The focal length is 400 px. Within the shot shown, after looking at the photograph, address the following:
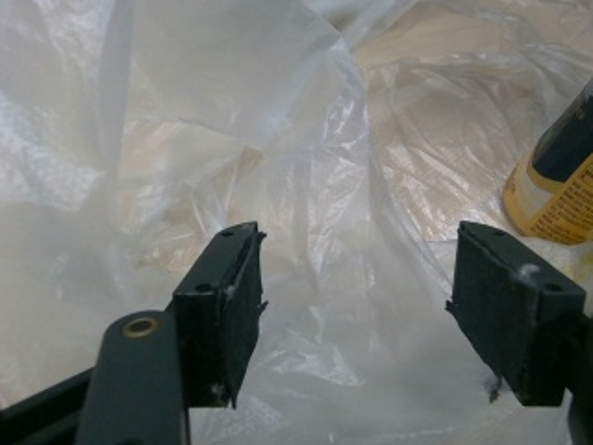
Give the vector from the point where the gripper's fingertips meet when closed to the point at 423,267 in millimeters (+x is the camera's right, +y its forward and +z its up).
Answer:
(38, 61, -12)

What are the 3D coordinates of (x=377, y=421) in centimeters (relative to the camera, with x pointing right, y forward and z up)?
(2.9, 14.1, -7.1)

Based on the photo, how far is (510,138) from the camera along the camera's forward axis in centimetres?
23.7

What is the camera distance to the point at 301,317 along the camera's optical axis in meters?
0.163

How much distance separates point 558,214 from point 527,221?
0.017 meters

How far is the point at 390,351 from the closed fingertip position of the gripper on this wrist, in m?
0.063

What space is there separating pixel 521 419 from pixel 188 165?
0.560ft

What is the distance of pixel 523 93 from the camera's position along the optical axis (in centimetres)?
25.7

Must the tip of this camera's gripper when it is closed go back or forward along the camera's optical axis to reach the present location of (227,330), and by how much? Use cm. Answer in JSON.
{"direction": "back", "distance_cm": 3.8}

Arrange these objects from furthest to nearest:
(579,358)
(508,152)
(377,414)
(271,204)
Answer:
1. (508,152)
2. (271,204)
3. (377,414)
4. (579,358)

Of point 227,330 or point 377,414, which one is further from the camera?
point 377,414

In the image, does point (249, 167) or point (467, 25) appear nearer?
point (249, 167)

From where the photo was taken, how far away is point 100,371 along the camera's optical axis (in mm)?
59

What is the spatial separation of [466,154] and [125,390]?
0.220 meters

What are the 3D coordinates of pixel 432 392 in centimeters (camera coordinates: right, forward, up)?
(5.1, 14.6, -6.3)

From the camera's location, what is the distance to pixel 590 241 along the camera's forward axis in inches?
7.35

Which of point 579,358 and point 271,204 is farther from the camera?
point 271,204

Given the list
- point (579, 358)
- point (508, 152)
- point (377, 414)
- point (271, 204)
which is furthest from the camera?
point (508, 152)

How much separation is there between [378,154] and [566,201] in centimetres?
9.6

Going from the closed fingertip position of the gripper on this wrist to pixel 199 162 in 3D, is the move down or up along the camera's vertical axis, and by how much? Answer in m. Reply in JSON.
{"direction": "up", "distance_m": 0.036}

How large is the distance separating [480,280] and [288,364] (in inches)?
3.40

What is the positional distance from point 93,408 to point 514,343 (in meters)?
0.071

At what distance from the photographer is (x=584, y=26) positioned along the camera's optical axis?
0.212 meters

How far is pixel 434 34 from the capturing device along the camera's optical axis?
0.268m

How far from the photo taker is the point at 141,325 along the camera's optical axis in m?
0.071

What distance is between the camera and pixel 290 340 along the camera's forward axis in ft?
0.515

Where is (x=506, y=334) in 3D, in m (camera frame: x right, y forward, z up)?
(0.042, 0.078, -0.023)
